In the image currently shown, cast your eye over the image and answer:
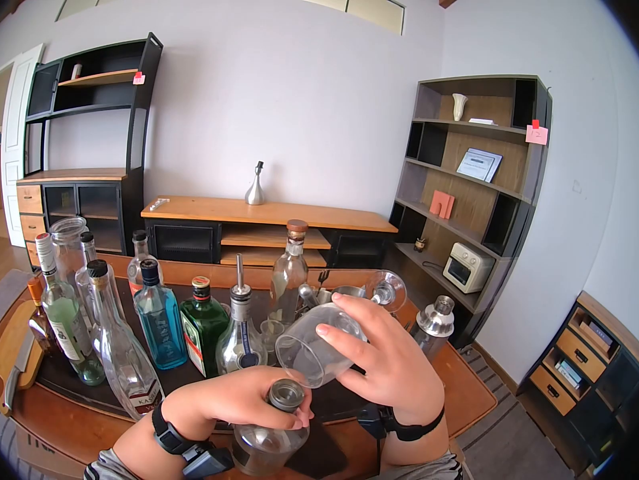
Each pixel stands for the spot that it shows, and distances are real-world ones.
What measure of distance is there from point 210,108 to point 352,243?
1.452 metres

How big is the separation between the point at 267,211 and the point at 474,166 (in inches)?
64.38

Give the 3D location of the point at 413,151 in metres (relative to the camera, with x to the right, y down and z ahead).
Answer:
(0.843, -0.780, 1.980)

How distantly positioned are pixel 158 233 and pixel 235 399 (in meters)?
1.428

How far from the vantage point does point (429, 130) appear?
1.859m

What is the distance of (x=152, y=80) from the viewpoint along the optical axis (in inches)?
44.92

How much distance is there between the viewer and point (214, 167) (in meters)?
1.617

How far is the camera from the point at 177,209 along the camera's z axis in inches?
51.43

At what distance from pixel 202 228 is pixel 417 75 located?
2.116 m

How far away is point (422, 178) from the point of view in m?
2.206

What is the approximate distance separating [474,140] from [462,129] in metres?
0.142

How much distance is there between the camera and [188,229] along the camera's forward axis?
133.4 cm

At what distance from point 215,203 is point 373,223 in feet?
3.924

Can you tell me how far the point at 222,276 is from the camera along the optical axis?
0.744 m

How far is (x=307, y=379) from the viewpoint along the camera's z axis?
227mm

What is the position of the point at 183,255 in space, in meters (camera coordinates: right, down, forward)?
(-0.867, 0.101, 1.405)

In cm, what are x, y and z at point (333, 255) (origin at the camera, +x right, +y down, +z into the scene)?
(10.5, 11.7, 180.5)

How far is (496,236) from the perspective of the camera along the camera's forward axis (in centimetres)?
166.5
